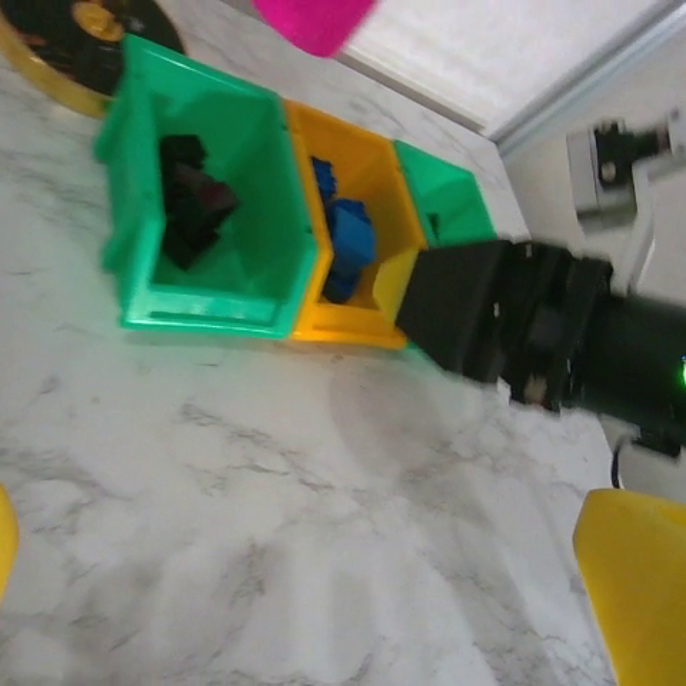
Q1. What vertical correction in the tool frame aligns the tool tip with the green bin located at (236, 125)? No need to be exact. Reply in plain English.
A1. Estimate: 7 millimetres up.

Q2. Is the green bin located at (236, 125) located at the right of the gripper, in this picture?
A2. No

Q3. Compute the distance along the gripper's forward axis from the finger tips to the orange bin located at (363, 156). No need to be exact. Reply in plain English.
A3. Still 434 millimetres.

